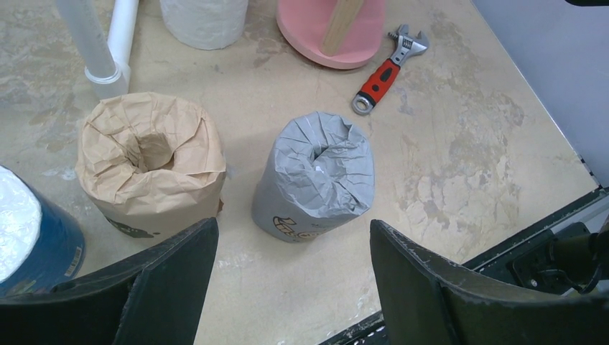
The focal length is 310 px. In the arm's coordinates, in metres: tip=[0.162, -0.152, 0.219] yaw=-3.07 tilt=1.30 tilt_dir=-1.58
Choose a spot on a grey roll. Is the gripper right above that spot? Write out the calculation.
Grey roll: at (314, 194)
Where the gripper would land: (242, 278)
Gap right in the picture ≈ 0.040 m
Gap up in the picture ≈ 0.056 m
Picture right, in the arm's axes = (cos(yaw), sin(yaw)) = (cos(-3.07), sin(-3.07)) = (-0.997, -0.072)
Picture up, in the arm's axes = (-sin(yaw), cos(yaw)) = (0.072, -0.997)
Move = gap right × picture right + gap up × picture up = 0.040 × (-0.997, -0.072) + 0.056 × (0.072, -0.997) = (-0.036, -0.059) m
New position = tip + move = (0.162, -0.152) + (-0.036, -0.059) = (0.126, -0.211) m
Distance to move = √((-0.036)² + (-0.059)²) = 0.069 m
Lined up (within 0.02 m)? 0.069 ≥ 0.02, so no
